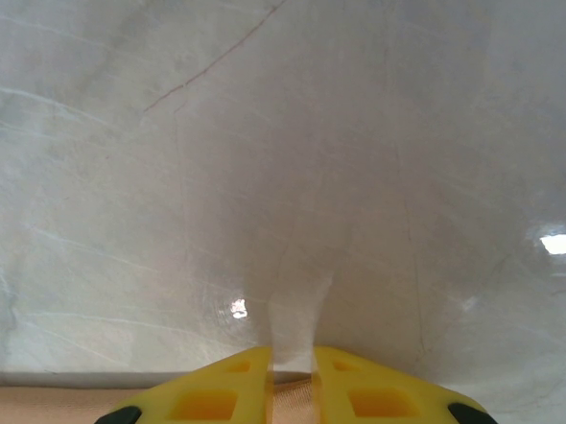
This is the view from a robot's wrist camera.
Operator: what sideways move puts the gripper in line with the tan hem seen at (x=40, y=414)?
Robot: 0.083 m left, roughly.
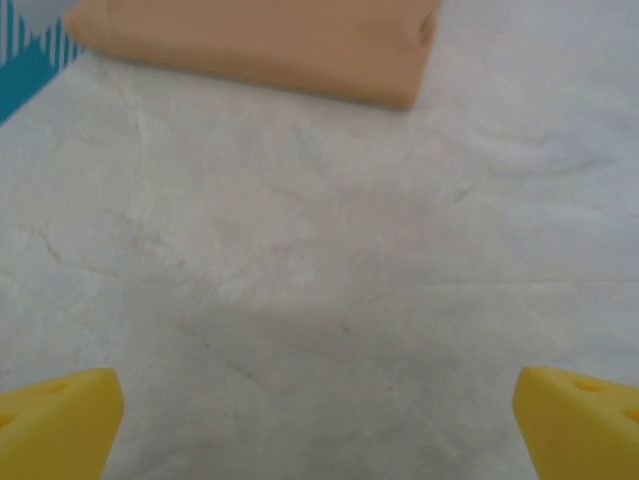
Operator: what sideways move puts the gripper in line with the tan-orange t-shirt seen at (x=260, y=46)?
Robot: 0.032 m left, roughly.
